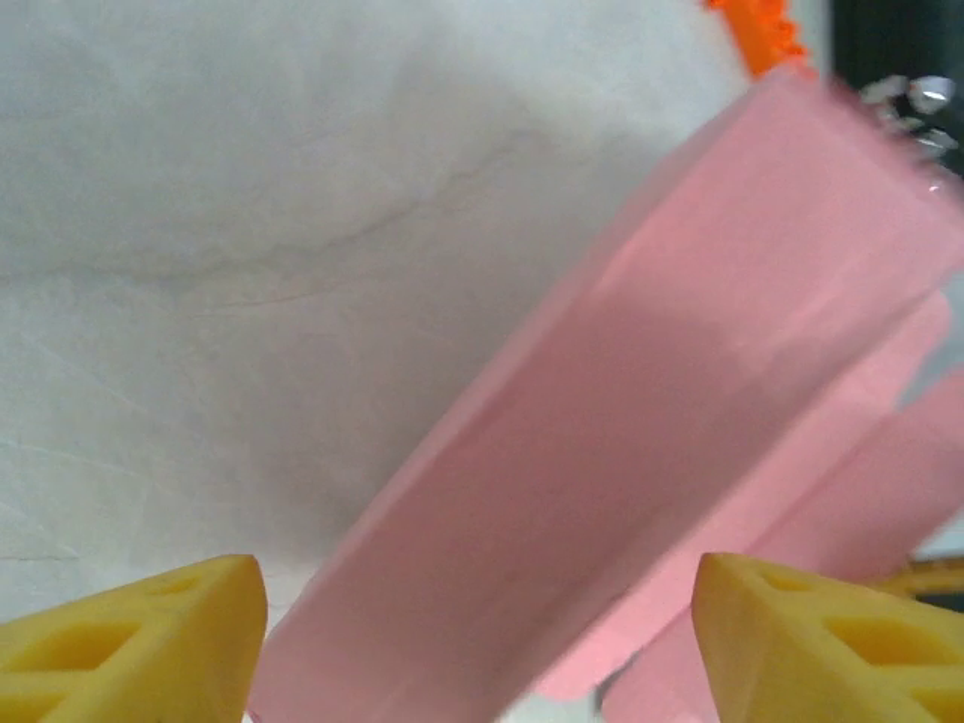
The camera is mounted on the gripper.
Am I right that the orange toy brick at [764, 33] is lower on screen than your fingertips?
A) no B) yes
A)
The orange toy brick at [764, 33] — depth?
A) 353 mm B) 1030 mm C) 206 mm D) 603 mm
A)
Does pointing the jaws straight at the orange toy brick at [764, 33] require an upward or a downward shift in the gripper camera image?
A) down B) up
B)
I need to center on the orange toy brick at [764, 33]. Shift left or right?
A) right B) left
A)
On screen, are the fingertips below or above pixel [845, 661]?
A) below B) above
B)
